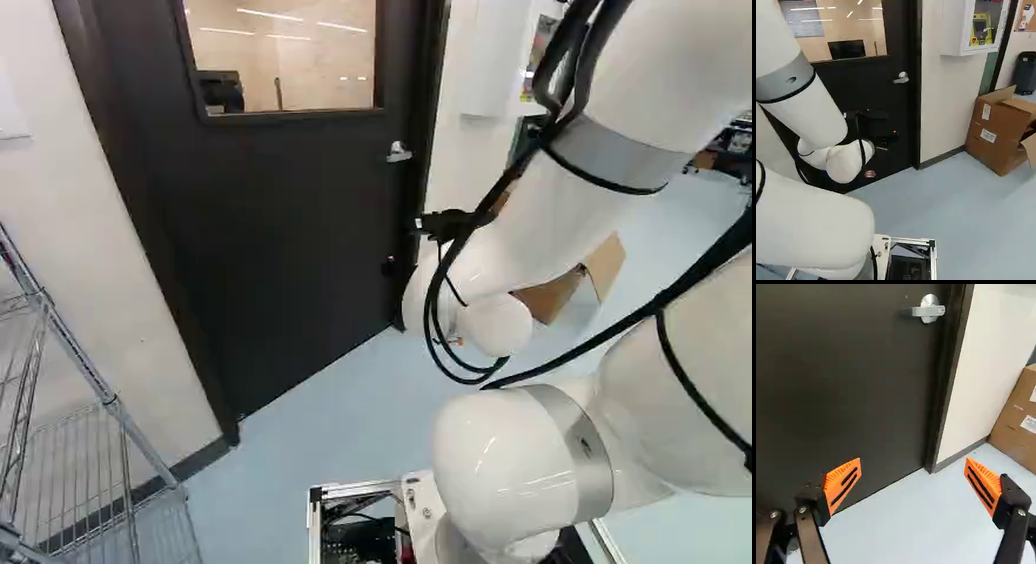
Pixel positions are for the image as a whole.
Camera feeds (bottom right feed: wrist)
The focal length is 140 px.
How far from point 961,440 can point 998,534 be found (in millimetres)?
592

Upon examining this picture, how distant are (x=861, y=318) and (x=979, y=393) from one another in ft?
2.271

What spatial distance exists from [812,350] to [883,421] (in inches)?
14.16

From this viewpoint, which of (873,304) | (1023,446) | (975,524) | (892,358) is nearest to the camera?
(873,304)

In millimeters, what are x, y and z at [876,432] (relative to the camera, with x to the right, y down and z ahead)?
(-89, 42, 681)

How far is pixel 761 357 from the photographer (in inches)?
15.16

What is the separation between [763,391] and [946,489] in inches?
40.27

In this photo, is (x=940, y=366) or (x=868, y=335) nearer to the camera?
(x=868, y=335)

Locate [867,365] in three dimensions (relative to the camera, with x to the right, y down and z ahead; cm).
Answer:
(-9.7, -20.4, 50.7)

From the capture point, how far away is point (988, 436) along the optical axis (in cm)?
121.5

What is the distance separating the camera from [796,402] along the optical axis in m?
0.473

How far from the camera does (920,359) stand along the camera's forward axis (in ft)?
1.920

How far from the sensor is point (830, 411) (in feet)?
1.747

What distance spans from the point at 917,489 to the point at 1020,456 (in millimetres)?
882

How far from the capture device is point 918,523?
77.0 centimetres

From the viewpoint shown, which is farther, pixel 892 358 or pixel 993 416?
pixel 993 416

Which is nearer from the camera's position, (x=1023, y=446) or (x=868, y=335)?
(x=868, y=335)

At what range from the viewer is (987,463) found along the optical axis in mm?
1067

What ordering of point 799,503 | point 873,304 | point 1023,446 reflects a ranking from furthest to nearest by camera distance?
point 1023,446 → point 873,304 → point 799,503

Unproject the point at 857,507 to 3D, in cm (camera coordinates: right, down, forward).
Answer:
(-23.3, 51.5, 85.8)

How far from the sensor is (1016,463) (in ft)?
3.432

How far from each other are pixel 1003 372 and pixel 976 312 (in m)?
0.459

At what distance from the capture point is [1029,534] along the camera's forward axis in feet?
0.295
